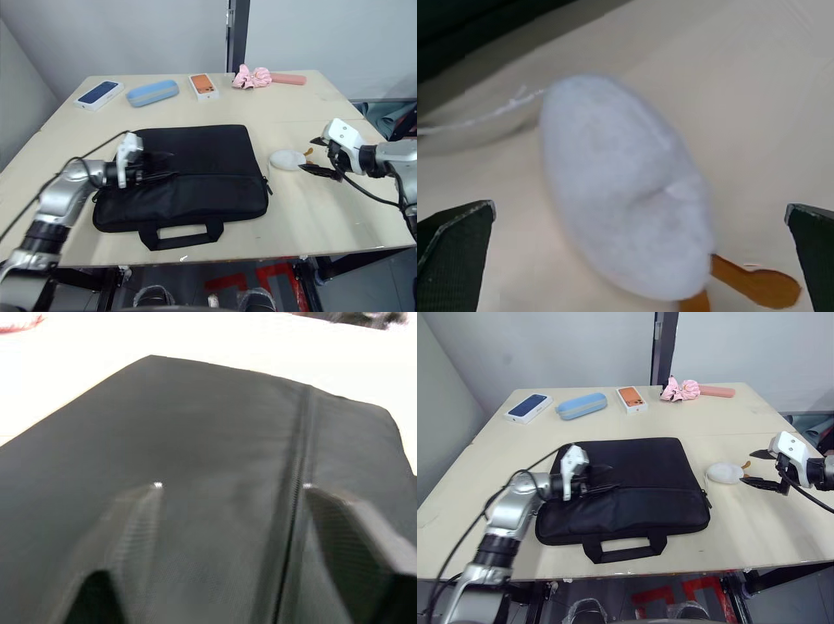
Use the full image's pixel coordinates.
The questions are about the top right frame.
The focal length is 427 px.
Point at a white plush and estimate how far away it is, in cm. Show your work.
Position in the image: (626, 184)
Endpoints: (588, 263), (700, 173)
Size in the image = √((700 − 588)² + (263 − 173)²) = 144 px
Real size ≈ 5.1 cm
Distance = focal length × real size / size in the image = 427 × 5.1 / 144 = 15.1 cm
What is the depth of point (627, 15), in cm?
21.6
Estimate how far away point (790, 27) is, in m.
0.251
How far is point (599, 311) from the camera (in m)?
0.156
